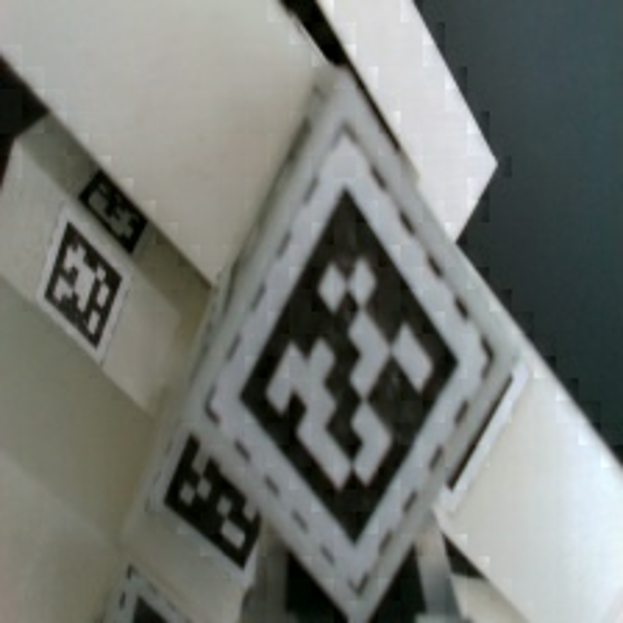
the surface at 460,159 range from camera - 15.6 centimeters
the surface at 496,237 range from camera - 19.5 centimeters
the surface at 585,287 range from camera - 20.5 centimeters
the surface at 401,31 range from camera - 14.4 centimeters
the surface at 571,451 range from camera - 12.9 centimeters
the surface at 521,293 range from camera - 20.3 centimeters
